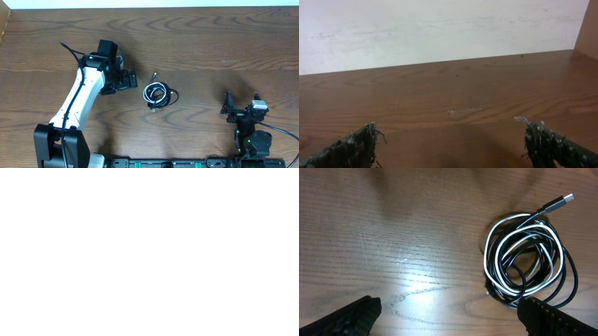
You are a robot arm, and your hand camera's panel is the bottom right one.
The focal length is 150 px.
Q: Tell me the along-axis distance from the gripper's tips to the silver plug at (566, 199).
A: 88 millimetres
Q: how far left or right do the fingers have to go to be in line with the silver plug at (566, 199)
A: 117 millimetres to the right
